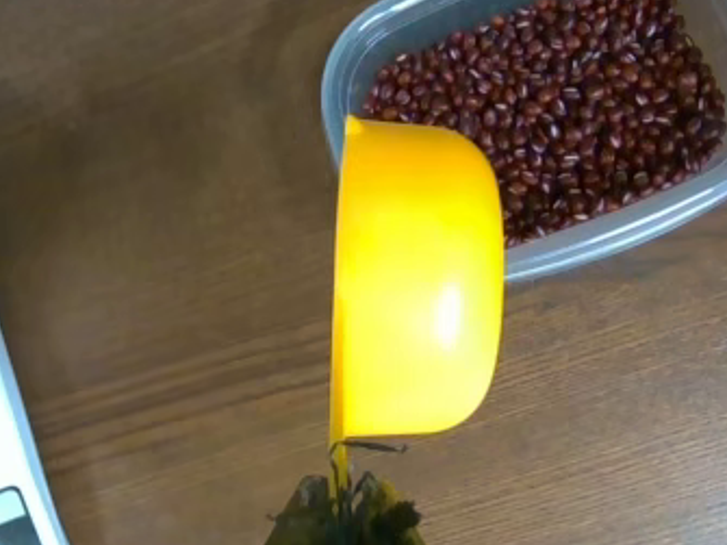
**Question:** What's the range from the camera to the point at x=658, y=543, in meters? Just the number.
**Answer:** 0.308

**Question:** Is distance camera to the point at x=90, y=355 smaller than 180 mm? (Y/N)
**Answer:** N

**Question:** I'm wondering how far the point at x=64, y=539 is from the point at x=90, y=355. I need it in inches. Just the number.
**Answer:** 3.5

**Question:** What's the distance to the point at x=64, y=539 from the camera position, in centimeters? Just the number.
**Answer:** 33.7

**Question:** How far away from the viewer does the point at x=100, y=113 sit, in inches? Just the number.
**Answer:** 14.3

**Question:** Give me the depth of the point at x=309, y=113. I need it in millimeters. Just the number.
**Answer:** 347

